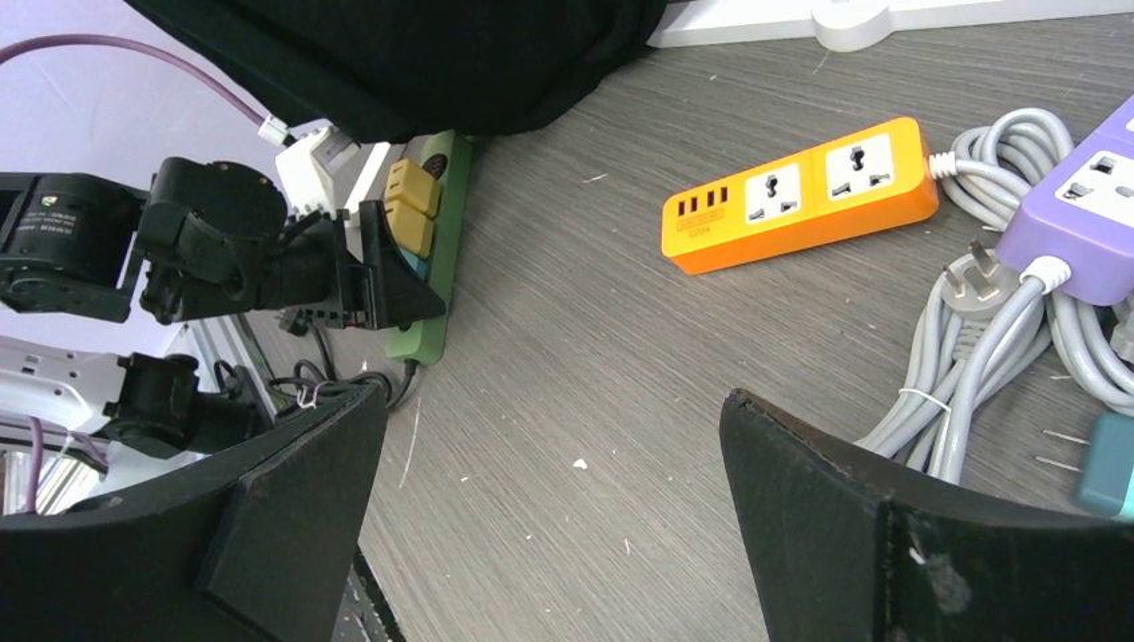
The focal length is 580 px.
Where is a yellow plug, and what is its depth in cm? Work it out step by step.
Position in the image: (852, 187)
Edges: (663, 231), (927, 165)
Size in the image = √((927 - 663)² + (231 - 165)²) = 272 px
True size ≈ 15.5 cm
Depth = focal length × true size / size in the image = 580 × 15.5 / 272 = 33.1 cm
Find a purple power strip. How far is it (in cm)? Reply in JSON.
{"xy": [1073, 221], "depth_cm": 22.7}
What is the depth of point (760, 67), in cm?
43.8
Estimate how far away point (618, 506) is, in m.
0.38
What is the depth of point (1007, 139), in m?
0.31
